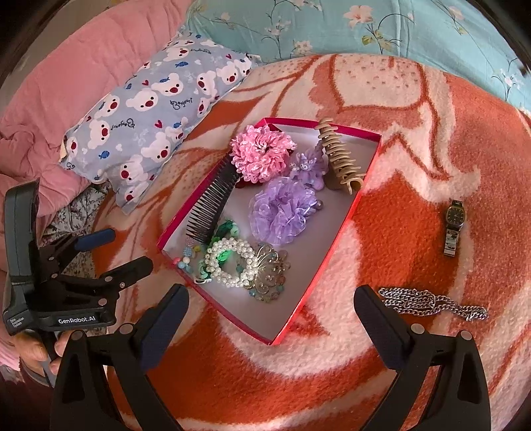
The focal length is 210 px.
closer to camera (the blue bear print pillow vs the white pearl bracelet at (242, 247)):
the white pearl bracelet
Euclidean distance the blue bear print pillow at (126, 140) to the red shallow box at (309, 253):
43 centimeters
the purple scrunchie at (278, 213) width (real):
6 centimeters
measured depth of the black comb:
27 centimeters
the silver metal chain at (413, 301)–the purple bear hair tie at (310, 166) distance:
19 centimeters
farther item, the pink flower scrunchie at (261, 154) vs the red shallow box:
the pink flower scrunchie
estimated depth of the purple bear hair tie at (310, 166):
23 centimeters
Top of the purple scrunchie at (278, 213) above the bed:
4 centimeters
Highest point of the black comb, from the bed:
4 centimeters
